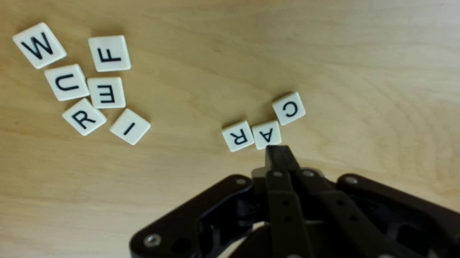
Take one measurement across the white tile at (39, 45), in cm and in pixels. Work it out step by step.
Real span ≈ 1.9 cm
Edges: (25, 56), (54, 35)
Apparent span = √((54 - 25)² + (56 - 35)²) = 36 px
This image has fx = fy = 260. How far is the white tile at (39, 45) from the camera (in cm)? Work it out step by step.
Depth = focal length · real span / apparent span = 260 · 1.9 / 36 = 13.7 cm
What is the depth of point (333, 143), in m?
0.202
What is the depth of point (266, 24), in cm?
15.6
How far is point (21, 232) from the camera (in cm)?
19.9
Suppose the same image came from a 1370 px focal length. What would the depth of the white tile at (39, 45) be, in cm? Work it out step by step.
Depth = focal length · real span / apparent span = 1370 · 1.9 / 36 = 72.3 cm
